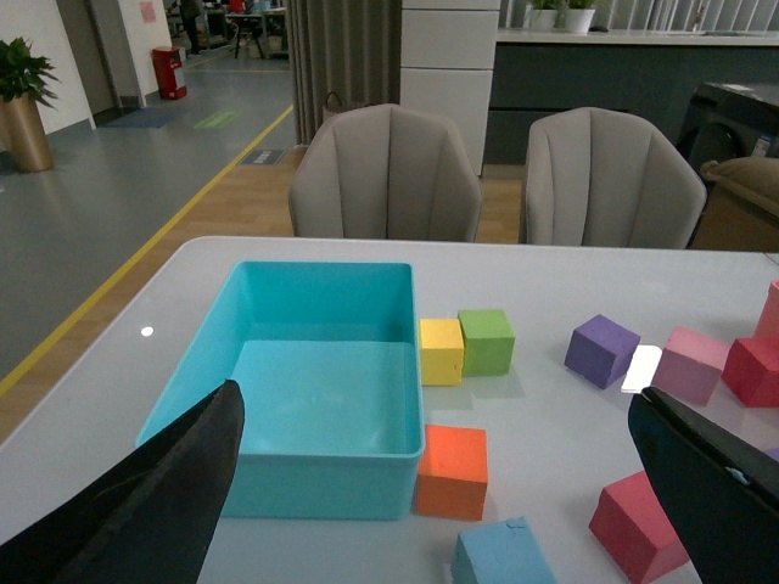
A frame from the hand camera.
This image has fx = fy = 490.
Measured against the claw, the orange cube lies right.
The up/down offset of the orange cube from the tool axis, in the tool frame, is 275 mm down.
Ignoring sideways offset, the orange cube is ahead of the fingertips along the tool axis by 220 mm.
